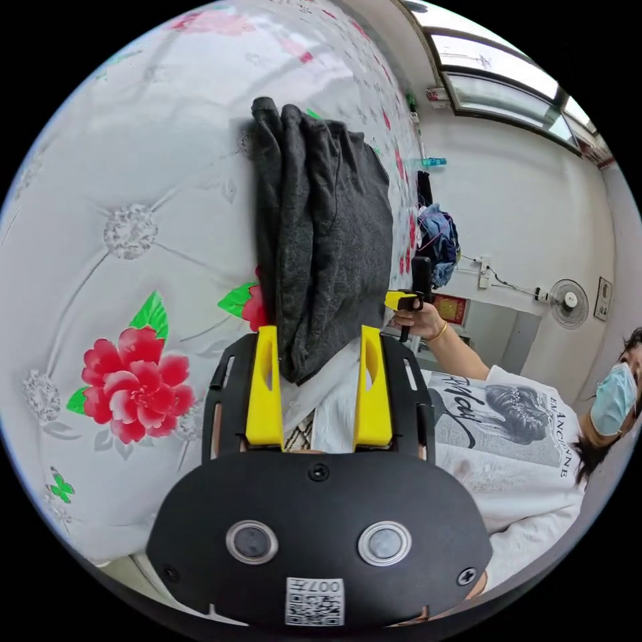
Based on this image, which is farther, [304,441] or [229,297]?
[304,441]

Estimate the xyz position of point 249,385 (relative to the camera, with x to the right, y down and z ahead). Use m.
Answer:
(-0.034, 0.027, 0.078)

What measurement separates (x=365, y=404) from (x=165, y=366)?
0.127 metres

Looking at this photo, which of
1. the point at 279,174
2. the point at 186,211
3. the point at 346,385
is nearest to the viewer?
the point at 186,211

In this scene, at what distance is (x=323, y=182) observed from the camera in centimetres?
14.0

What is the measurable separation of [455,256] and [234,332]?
1457 mm

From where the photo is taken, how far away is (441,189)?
52.09 inches

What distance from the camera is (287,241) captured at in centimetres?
14.1

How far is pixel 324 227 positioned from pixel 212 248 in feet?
0.315

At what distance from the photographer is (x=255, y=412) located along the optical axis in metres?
0.068

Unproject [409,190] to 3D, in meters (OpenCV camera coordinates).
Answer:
(0.420, -0.676, 0.734)

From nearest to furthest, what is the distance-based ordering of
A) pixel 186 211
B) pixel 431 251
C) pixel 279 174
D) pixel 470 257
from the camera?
pixel 186 211 < pixel 279 174 < pixel 431 251 < pixel 470 257

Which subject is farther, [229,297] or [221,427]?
[229,297]

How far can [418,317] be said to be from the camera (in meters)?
0.419

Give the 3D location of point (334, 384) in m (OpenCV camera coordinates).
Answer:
(0.015, 0.102, 0.318)

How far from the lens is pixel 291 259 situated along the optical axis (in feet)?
0.482

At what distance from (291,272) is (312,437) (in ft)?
0.860

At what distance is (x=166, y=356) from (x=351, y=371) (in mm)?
320

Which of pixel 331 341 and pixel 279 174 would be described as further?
pixel 331 341

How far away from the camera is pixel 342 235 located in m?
0.169

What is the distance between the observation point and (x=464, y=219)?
4.283 feet

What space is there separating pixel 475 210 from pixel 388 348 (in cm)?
206.2

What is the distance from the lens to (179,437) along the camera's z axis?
0.103 meters
